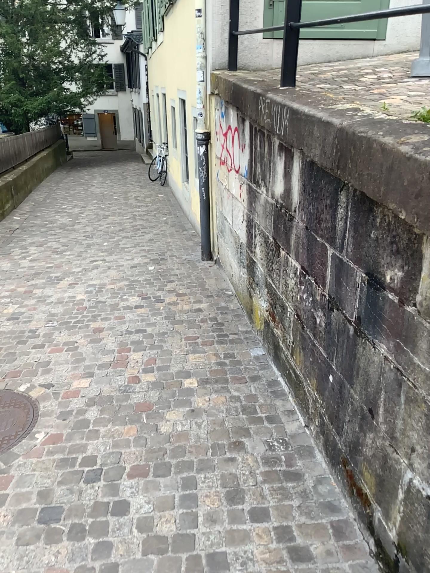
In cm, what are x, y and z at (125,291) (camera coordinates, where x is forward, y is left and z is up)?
(440, 82, -10)

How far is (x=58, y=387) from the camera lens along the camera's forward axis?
2.89 meters

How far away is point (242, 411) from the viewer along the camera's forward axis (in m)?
2.57

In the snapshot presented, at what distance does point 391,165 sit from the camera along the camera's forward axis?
126 cm

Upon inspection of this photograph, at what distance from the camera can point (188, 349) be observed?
328 cm

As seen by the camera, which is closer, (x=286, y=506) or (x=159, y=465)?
(x=286, y=506)

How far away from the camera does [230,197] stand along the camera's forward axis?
4082mm

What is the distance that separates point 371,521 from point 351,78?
9.11 feet

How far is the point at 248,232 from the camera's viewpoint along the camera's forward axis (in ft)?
11.2

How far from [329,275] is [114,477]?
51.1 inches

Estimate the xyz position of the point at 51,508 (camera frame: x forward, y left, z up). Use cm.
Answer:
(196, 67, -94)

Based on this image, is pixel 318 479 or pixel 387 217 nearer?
pixel 387 217

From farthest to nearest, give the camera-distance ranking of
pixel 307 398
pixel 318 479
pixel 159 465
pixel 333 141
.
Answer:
pixel 307 398 > pixel 159 465 > pixel 318 479 > pixel 333 141

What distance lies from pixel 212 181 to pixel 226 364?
86.6 inches

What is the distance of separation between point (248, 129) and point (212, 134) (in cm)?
130

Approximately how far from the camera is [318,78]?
3365mm

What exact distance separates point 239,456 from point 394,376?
3.35ft

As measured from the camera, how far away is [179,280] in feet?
15.2

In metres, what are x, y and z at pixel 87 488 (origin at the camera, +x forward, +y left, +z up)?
(2.07, 0.55, -0.90)

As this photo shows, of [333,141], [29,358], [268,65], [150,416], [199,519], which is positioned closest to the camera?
[333,141]

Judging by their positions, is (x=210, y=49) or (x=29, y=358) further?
(x=210, y=49)

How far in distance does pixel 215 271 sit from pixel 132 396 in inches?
89.9

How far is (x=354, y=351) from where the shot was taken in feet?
5.80
